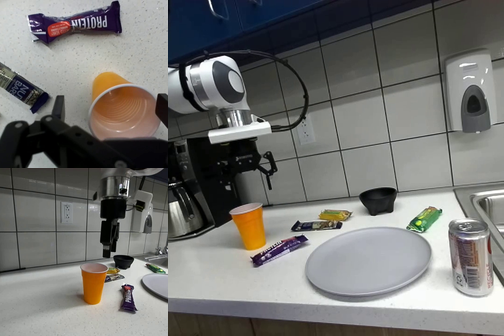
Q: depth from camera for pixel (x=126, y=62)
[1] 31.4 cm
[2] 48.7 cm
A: [1] 31.4 cm
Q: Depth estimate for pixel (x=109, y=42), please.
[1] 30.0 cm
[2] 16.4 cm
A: [1] 30.0 cm
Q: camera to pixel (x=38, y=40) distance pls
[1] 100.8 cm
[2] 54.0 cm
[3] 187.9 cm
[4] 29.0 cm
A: [4] 29.0 cm
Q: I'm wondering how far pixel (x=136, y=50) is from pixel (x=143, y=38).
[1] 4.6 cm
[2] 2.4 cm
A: [2] 2.4 cm
